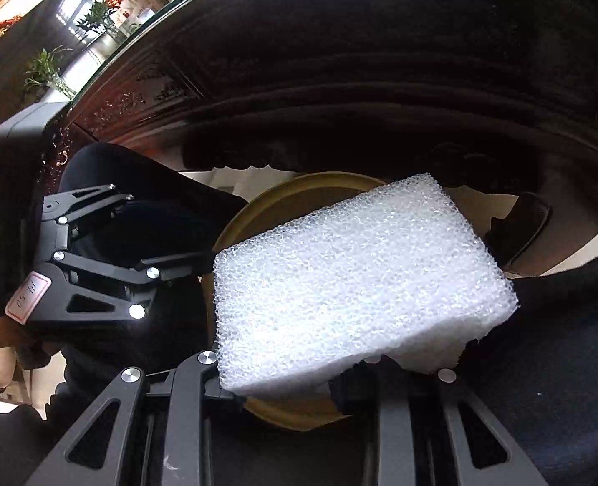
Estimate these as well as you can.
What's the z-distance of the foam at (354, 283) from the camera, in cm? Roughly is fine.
8 centimeters

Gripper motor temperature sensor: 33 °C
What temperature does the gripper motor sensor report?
The gripper motor sensor reports a temperature of 33 °C.

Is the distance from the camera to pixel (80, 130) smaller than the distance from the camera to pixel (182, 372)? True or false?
false

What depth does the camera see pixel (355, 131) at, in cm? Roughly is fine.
24 centimeters

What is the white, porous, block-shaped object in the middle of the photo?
It is a block of foam.

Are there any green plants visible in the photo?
Yes, there are.

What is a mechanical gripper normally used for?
Grasping and holding objects.

